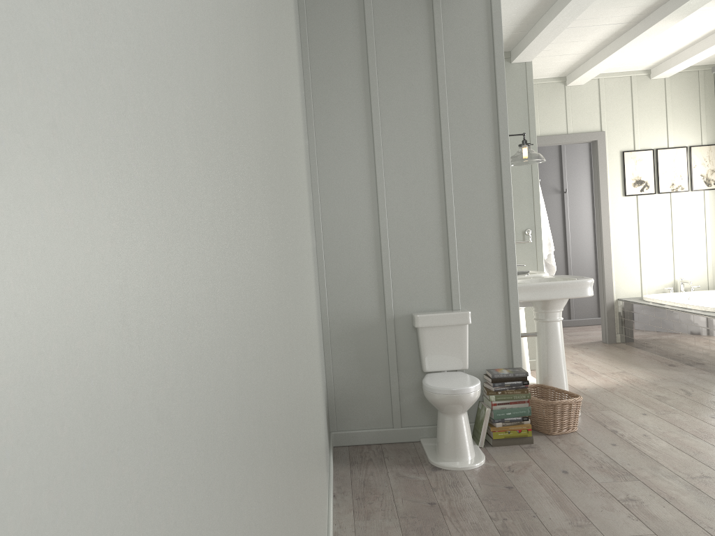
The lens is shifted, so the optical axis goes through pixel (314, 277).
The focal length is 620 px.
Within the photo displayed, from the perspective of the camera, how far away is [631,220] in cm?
638

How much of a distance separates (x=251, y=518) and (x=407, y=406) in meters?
3.19

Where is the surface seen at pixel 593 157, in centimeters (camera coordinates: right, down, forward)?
(291, -126, 644)

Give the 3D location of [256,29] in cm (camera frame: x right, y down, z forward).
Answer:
(-10, -44, 109)

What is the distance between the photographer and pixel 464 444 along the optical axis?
3300 millimetres

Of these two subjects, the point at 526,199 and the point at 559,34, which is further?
the point at 526,199

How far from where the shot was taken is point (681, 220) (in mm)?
6360

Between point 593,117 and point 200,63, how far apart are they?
6.66 meters

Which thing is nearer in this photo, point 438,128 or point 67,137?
point 67,137

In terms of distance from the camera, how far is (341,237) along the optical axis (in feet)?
12.1

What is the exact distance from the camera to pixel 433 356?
3.61 metres

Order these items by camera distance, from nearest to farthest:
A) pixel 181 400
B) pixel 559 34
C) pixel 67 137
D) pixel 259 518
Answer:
pixel 67 137 → pixel 181 400 → pixel 259 518 → pixel 559 34

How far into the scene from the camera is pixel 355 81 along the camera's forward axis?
12.0 feet

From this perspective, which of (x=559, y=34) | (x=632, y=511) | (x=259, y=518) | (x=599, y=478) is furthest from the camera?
(x=559, y=34)

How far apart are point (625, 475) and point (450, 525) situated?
102 centimetres

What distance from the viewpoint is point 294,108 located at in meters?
2.26

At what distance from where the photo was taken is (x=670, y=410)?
3998 mm

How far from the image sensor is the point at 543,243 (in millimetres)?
5441

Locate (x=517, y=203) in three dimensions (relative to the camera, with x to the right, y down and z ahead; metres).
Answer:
(1.78, -0.65, 5.40)

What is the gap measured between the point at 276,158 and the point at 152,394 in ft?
3.29

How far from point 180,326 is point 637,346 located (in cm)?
656

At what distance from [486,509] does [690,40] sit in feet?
15.7

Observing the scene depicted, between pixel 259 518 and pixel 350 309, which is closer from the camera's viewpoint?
pixel 259 518
